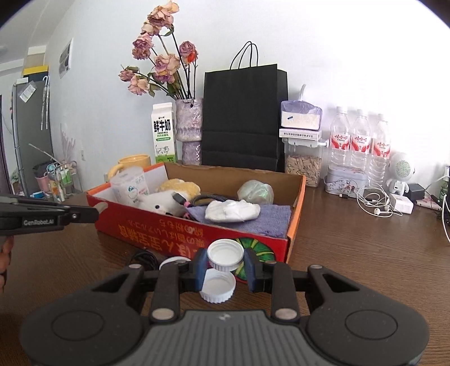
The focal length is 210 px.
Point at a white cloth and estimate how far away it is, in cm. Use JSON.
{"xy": [228, 211], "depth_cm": 25.9}
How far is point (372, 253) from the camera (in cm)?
25.3
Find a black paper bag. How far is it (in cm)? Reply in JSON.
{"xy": [242, 100], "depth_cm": 54.1}
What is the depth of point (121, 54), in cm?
84.2
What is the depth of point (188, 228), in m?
0.22
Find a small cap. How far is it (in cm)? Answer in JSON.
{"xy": [219, 285], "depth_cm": 20.7}
